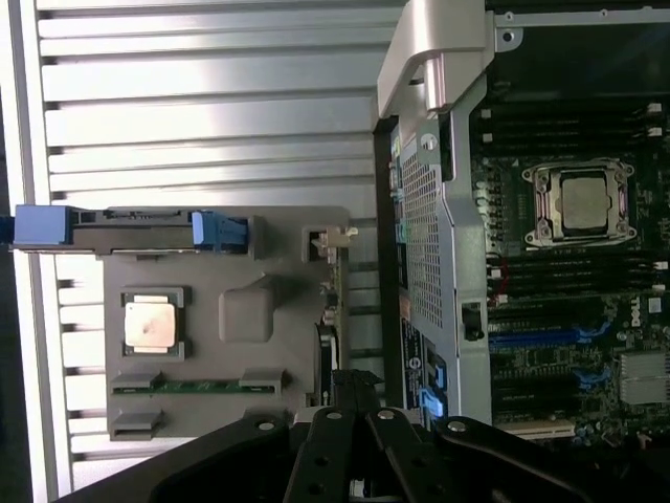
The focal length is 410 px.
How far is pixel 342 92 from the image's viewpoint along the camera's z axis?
0.373 metres

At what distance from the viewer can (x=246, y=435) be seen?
9.5 centimetres

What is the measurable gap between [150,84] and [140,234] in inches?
8.62

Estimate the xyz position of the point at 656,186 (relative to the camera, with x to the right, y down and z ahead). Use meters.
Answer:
(0.290, -0.063, 0.366)

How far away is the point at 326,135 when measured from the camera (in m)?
0.375

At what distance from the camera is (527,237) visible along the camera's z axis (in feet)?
1.187

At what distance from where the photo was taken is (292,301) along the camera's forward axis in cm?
37.1

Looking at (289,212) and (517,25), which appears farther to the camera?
(289,212)

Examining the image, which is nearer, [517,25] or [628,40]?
[517,25]

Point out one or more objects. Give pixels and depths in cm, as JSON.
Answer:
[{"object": "edge-on gpu", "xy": [337, 294], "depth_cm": 30.2}]

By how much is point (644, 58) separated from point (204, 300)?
37.9 centimetres

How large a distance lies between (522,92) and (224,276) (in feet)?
0.987

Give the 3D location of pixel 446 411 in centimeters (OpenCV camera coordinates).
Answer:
(6.4, 8.8, 23.3)

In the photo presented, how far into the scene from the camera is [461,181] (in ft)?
0.736

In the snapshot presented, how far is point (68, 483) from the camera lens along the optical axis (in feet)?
1.240

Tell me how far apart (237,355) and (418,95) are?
0.869ft

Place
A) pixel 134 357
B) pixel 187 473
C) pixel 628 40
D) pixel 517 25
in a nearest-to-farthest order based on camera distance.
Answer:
pixel 187 473 < pixel 517 25 < pixel 628 40 < pixel 134 357

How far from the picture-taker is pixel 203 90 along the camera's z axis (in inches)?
14.61
